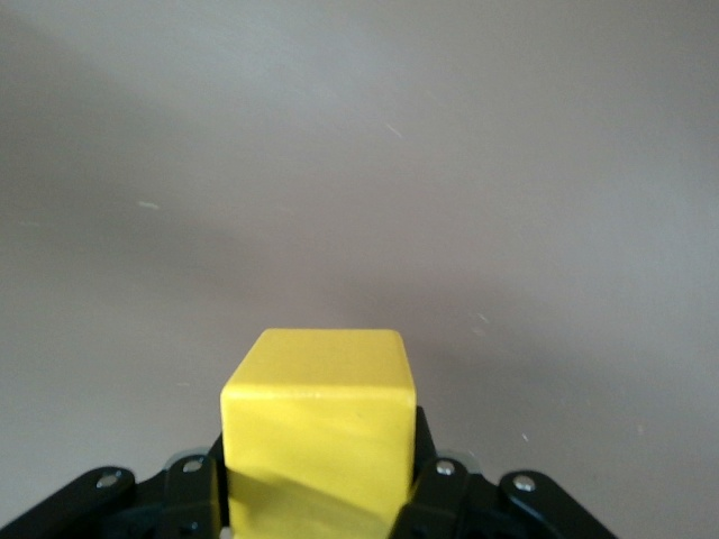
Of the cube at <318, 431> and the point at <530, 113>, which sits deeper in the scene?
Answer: the point at <530, 113>
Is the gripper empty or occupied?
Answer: Occupied
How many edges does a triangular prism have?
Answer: Nine edges
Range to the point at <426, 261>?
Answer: 317mm
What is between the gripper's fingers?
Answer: A yellow block
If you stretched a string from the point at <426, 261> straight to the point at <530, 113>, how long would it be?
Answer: 122mm
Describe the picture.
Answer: A black gripper holds a yellow block in front of a plain, lightly scuffed grey surface.
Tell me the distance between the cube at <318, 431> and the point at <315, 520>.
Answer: 26mm
